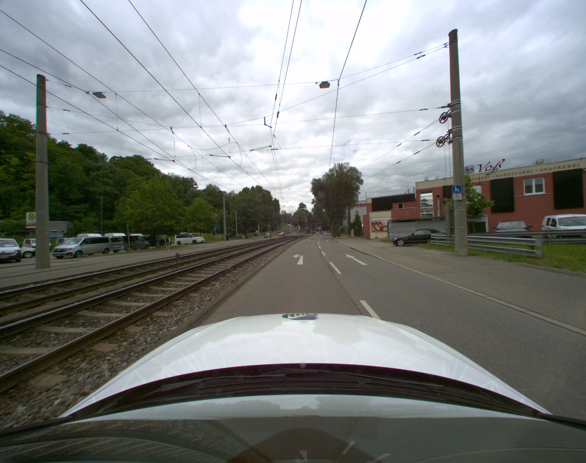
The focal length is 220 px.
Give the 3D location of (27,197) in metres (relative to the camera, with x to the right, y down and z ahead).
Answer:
(-80.30, -9.77, 65.37)

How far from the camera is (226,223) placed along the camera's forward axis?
169 ft

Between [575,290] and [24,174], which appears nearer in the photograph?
[575,290]

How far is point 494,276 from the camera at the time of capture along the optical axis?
6.63 metres

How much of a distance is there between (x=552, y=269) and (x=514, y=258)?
1.96 m

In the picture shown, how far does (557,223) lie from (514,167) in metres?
11.2

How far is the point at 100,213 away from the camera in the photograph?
59894mm

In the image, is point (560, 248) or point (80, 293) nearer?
point (80, 293)

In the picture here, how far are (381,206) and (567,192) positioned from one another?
2073 centimetres

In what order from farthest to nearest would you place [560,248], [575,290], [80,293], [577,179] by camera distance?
[577,179] > [560,248] > [80,293] > [575,290]

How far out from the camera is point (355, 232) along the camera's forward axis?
47725 mm

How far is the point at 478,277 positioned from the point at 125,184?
330 feet

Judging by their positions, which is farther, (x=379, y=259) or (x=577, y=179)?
(x=577, y=179)

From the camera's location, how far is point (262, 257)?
42.9 feet

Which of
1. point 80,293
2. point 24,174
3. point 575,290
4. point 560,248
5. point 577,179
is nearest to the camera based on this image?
point 575,290

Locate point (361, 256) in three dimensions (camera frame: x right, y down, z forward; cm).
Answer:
(383, 157, 1301)

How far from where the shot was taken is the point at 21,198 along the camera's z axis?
64004 millimetres

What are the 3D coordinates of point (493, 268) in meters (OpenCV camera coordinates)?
(6.81, 1.31, 7.60)

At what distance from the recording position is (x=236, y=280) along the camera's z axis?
660 cm

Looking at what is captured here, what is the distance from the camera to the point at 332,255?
13.6 m

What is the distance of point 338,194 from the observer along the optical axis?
139ft

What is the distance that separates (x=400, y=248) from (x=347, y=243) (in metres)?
9.63

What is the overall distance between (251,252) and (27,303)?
41.1ft
